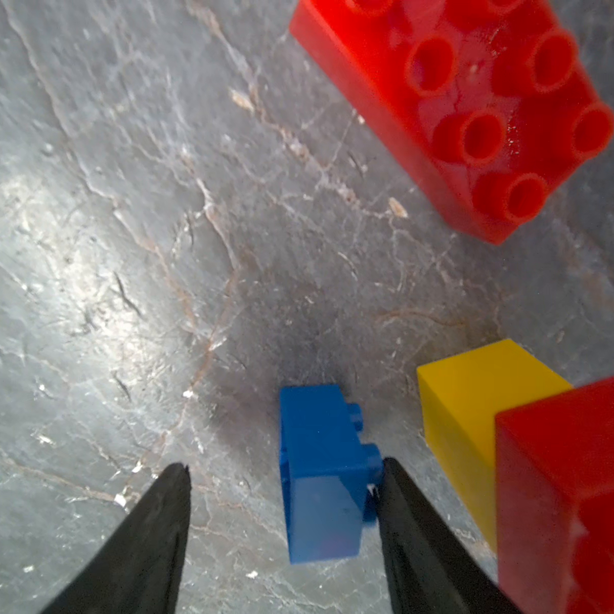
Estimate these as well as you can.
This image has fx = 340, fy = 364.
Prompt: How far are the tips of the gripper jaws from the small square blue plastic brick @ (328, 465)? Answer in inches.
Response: 0.8 inches in a straight line.

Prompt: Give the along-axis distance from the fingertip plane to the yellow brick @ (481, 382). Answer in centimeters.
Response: Something like 1.7 centimeters.

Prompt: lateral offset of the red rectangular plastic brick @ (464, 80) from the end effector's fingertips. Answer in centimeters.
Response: From here, 3.4 centimeters to the right.

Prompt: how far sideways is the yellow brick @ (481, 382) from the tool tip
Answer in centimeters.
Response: Around 5.7 centimeters to the right.

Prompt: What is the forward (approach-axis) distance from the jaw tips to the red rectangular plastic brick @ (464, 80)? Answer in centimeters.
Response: 1.4 centimeters more.

